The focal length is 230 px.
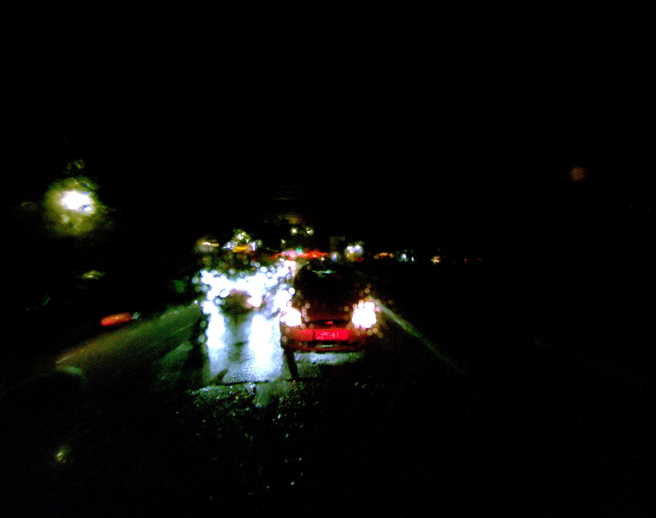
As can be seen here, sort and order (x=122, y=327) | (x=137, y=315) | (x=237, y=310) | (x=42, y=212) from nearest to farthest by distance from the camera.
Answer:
1. (x=122, y=327)
2. (x=137, y=315)
3. (x=237, y=310)
4. (x=42, y=212)

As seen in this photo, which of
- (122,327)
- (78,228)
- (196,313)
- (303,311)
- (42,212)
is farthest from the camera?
(78,228)

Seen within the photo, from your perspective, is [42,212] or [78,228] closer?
[42,212]

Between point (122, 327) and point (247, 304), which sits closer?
point (122, 327)

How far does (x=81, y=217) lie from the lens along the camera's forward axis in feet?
36.8

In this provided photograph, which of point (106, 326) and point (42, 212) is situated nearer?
point (106, 326)

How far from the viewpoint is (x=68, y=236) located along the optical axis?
10.7m

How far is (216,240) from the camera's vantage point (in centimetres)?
2531

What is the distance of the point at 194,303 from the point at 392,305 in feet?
17.6

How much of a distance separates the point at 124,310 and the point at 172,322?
62 centimetres

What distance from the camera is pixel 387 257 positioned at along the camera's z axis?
63.7 meters

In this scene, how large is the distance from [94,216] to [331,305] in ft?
48.4

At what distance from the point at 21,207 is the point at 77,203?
2.13m

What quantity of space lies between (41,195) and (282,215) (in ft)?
38.6

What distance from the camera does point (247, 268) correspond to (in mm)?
8393

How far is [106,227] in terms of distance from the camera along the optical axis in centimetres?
1253

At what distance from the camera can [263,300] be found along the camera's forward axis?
8.67 meters

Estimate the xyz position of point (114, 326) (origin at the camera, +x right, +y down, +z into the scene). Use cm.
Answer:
(-237, 72, 254)

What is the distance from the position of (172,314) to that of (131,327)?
84 cm

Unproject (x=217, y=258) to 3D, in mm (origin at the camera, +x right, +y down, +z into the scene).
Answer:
(-12389, -313, 25542)

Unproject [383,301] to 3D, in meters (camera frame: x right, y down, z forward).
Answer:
(1.88, 1.38, 7.99)

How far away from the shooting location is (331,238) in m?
41.8

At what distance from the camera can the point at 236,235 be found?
6594 cm
